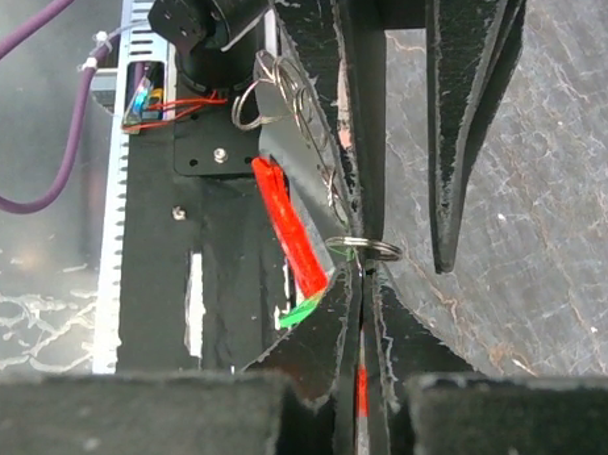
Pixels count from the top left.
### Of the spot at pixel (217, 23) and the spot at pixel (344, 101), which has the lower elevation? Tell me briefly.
The spot at pixel (217, 23) is lower.

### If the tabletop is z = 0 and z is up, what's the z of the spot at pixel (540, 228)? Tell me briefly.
Its height is 0.0 centimetres.

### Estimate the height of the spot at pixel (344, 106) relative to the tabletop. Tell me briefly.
Its height is 27.2 centimetres.

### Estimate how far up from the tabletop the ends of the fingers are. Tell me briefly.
The drop is 24.7 centimetres.

